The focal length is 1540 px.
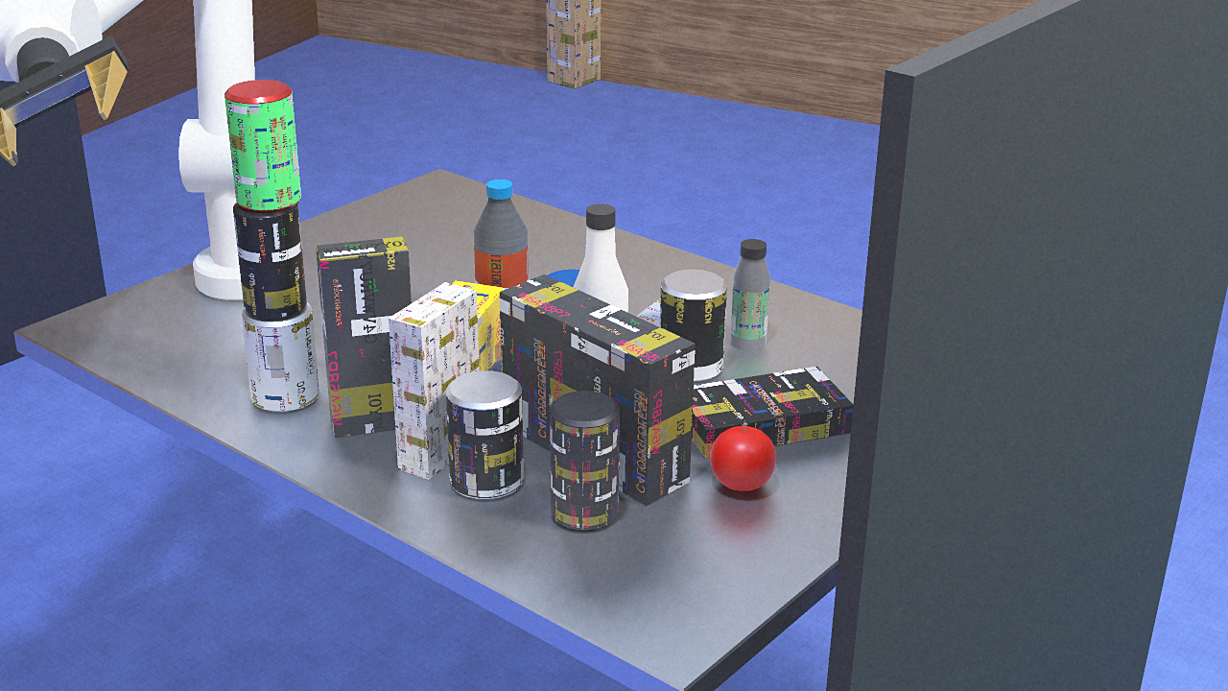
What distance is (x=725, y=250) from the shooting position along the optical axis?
370.8 cm

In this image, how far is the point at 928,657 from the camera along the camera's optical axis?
1.241 meters

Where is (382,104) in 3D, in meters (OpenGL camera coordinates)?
(-0.701, 0.730, -4.645)

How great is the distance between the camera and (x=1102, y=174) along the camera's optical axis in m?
1.215

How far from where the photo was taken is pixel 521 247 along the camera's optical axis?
178.0cm

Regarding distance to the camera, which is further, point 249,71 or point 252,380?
point 249,71

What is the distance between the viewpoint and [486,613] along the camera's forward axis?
2444 mm

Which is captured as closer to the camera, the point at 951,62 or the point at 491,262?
the point at 951,62

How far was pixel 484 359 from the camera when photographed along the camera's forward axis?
68.47 inches

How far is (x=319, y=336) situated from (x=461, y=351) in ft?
1.129

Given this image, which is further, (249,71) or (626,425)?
(249,71)

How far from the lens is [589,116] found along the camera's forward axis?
456.5cm

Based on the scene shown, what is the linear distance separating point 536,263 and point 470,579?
2.266 feet

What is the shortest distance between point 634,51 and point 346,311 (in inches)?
131.99

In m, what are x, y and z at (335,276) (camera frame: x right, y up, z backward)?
(-0.279, 0.069, -1.539)

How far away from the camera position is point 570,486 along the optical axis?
57.04 inches

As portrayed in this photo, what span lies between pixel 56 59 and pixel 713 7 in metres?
3.355
